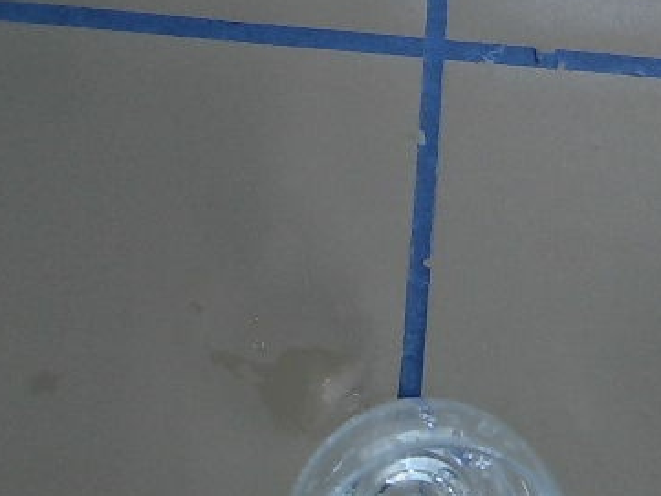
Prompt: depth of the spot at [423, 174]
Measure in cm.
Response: roughly 39.3 cm

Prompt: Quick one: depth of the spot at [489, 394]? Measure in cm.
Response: roughly 37.8 cm

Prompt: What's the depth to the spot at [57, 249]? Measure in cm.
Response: roughly 39.5 cm

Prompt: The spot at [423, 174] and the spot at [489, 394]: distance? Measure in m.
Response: roughly 0.106 m

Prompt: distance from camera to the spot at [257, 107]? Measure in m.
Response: roughly 0.401 m

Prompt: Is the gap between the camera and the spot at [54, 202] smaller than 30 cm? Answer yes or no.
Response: no

